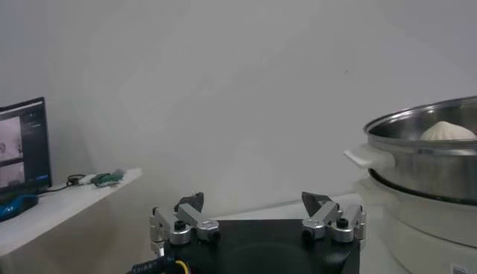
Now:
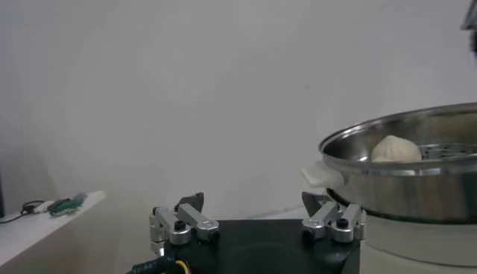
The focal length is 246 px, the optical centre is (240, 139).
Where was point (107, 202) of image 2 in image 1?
[143, 180]
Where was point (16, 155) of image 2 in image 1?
[63, 131]
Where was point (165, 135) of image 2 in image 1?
[201, 116]
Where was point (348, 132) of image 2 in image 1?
[396, 117]
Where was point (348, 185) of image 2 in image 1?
[399, 165]
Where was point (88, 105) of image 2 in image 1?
[128, 85]
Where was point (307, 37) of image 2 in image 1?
[351, 19]
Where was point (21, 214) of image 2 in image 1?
[67, 185]
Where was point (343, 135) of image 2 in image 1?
[390, 119]
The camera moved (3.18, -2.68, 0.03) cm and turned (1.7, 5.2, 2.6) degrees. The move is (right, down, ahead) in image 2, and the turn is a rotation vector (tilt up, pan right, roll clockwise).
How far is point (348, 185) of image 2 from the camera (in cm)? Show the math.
Match in image 1: (399, 165)
Lens distortion: small
Without the rotation = (399, 165) rotated by (-1.7, -5.2, -2.6) degrees = (371, 164)
Shift in x = 371 − 348 = 23 px
Pixels from centre = 371 − 240 = 131 px
Depth = (focal length × move right − pixels from centre × move ahead) / shift = (246 × 3.18 − 131 × 0.03) / 23 = (782.28 − 3.93) / 23 = 778.35 / 23 = 33.8 cm
